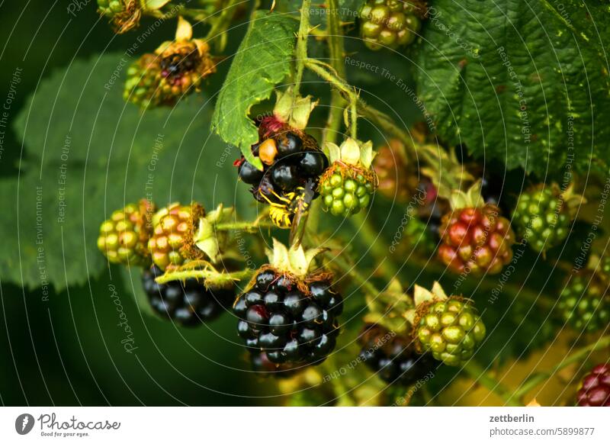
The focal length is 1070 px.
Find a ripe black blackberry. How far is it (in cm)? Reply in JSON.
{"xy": [290, 310], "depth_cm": 19.1}
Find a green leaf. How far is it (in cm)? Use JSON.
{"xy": [101, 171], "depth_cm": 26.0}
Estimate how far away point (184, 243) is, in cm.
20.4
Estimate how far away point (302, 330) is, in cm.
19.2
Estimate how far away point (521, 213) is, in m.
0.217
